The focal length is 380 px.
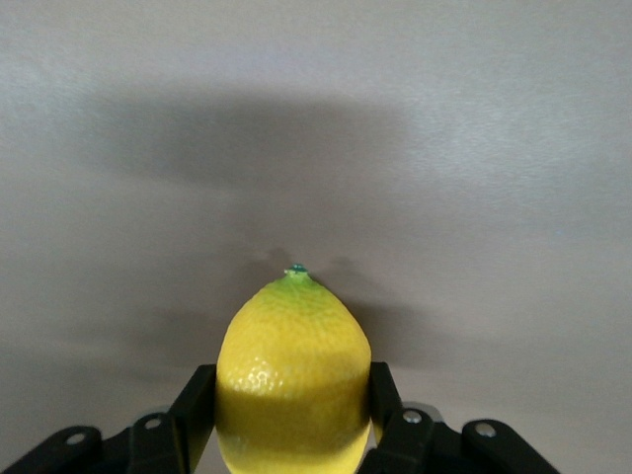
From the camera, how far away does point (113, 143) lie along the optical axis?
0.159 m

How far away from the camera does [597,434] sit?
177mm

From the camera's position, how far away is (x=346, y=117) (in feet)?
0.491

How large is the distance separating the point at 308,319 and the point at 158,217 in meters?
0.082

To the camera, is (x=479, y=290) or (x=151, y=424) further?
(x=479, y=290)

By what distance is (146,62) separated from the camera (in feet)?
0.492

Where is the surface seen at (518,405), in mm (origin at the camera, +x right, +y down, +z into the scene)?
(93, 78, 176)

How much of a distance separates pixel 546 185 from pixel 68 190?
20.0 centimetres

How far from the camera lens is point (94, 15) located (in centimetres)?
14.7

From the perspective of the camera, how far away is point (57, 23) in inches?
5.84

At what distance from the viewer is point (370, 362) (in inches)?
6.05

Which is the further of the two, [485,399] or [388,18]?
[485,399]

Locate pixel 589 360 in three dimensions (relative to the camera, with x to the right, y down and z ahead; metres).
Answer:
(0.120, 0.054, 0.168)

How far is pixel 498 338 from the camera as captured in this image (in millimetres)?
169

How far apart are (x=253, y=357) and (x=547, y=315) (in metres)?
0.127

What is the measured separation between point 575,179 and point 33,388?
0.889ft

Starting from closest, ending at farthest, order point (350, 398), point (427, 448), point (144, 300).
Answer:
point (427, 448)
point (350, 398)
point (144, 300)

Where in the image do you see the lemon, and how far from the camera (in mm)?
[293, 375], 123 mm
